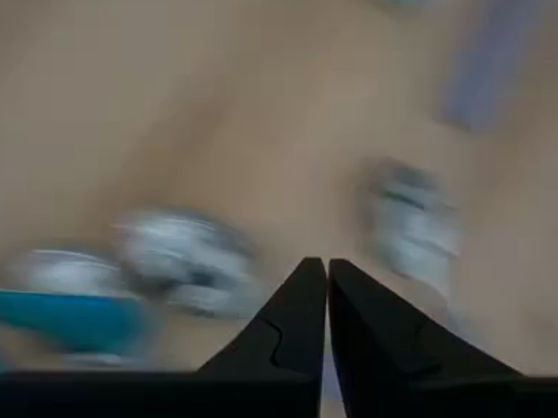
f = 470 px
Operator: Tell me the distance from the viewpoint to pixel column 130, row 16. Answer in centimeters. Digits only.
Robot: 18.0
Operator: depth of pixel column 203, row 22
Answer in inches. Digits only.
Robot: 7.4
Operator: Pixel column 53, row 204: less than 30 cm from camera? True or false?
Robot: true
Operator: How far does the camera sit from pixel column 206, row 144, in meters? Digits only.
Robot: 0.187
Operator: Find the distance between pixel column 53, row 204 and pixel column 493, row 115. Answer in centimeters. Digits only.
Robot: 19.6
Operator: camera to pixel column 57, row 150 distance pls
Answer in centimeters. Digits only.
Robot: 17.2
